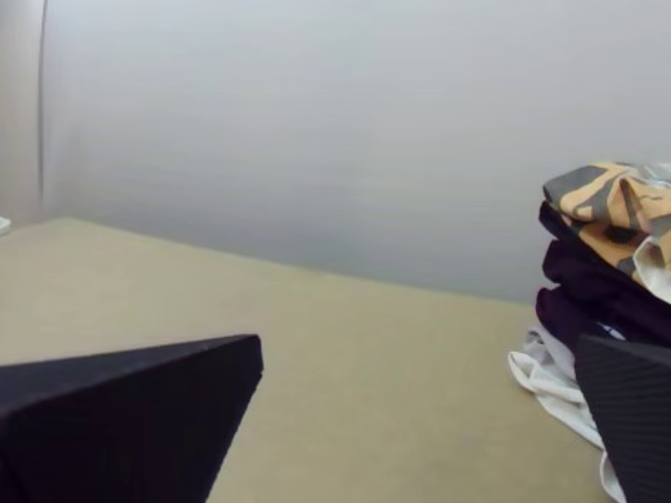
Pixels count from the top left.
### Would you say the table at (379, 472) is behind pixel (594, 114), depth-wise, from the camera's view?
no

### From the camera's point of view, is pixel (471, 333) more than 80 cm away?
no

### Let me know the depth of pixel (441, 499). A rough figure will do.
~26 cm

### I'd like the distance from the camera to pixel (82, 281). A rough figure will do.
~60 cm

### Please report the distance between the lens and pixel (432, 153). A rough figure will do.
~68 cm

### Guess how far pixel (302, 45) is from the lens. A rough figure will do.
~74 cm

